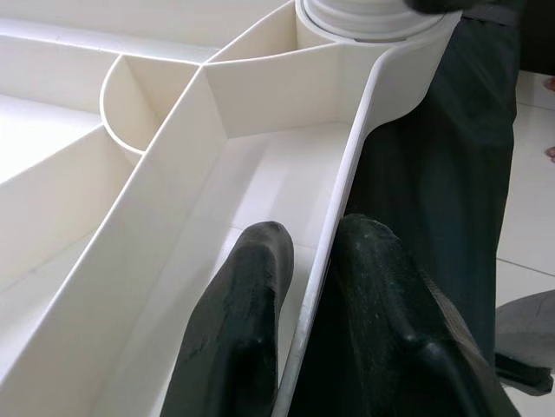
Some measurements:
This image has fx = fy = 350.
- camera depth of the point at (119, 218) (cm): 10.0
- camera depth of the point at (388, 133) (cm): 15.6
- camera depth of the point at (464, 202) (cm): 13.4
